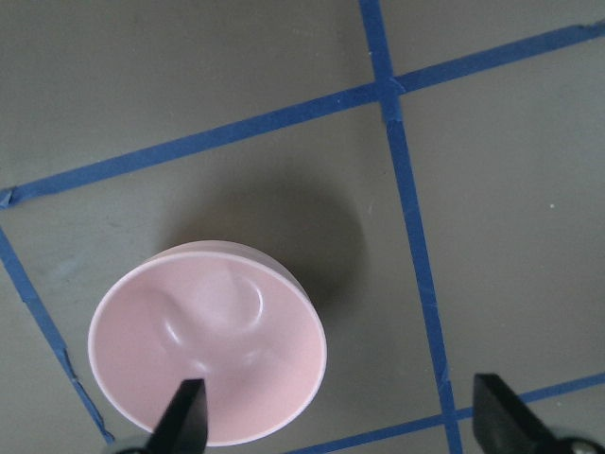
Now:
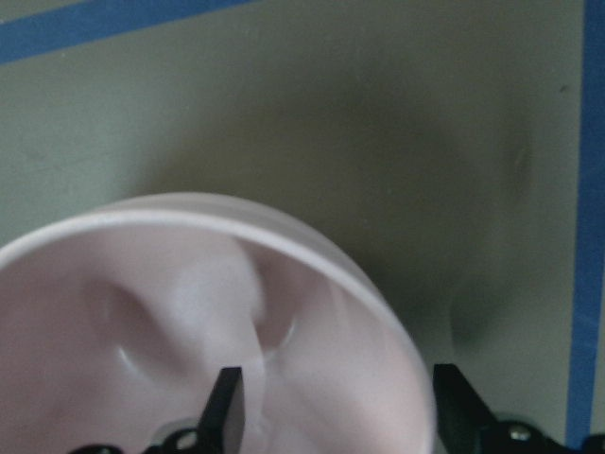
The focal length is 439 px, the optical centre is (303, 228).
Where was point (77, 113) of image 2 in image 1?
[138, 202]
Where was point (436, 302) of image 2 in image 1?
[340, 287]
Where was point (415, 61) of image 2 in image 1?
[309, 165]
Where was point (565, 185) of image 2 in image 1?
[397, 219]
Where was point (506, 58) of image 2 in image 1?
[354, 160]
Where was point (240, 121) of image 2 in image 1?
[224, 200]
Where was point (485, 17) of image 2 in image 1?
[340, 143]
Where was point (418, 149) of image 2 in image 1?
[317, 207]
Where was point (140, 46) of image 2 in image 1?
[170, 168]
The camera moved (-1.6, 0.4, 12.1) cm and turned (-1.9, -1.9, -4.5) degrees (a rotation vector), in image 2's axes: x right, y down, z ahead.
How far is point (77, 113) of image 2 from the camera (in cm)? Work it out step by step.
In image 1: (138, 202)
Lens distortion: small
Corrected for the turn = (138, 202) rotated by (1.9, 1.9, 4.5) degrees = (157, 176)
Shift in x = 157 − 77 = 80 px
Pixels from centre = 157 − 303 = -146 px
Depth = (focal length × move right − pixels from centre × move ahead) / shift = (439 × (-1.6) − (-146) × 12.1) / 80 = (-702.4 − (-1766.6)) / 80 = 1064.2 / 80 = 13.3 cm
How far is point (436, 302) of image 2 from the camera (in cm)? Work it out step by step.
In image 1: (340, 287)
Lens distortion: small
Corrected for the turn = (340, 287) rotated by (1.9, 1.9, 4.5) degrees = (350, 276)
Shift in x = 350 − 436 = -86 px
Pixels from centre = 350 − 303 = 47 px
Depth = (focal length × move right − pixels from centre × move ahead) / shift = (439 × (-1.6) − 47 × 12.1) / (-86) = (-702.4 − 568.7) / (-86) = -1271.1 / (-86) = 14.8 cm
